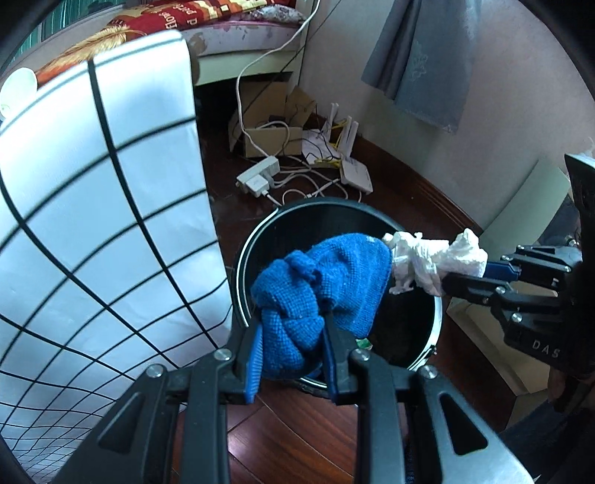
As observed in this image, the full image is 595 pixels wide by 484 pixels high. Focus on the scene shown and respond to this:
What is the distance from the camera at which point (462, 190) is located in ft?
1.932

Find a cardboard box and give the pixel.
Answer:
(271, 138)

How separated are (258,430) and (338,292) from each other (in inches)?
14.81

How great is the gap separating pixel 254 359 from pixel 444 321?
1.910ft

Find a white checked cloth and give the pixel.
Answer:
(93, 223)

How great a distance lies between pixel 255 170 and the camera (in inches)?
23.68

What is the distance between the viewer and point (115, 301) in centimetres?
10.3

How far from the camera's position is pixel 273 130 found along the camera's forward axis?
65.3cm

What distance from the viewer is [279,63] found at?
2.100ft

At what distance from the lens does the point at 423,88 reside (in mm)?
371

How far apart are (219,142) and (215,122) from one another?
18.5 cm

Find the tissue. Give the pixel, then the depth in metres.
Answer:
[435, 260], 0.137 metres

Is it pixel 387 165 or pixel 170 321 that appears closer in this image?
pixel 170 321

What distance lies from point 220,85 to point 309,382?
949 mm

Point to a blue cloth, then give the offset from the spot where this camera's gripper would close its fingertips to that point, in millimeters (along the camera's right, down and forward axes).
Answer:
[319,287], offset (14, -19, -27)

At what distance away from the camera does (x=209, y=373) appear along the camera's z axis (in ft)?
0.217

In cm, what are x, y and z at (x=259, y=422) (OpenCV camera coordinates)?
(-5.7, 30.5, 32.7)

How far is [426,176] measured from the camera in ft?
2.213

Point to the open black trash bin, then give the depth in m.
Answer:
(260, 238), 0.253 m

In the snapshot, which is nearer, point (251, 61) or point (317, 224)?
point (317, 224)

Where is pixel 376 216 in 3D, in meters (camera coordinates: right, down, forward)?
(0.117, -0.050, 0.290)

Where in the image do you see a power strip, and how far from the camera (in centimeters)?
[258,176], 59.5 centimeters

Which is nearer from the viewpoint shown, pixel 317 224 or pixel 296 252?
pixel 296 252
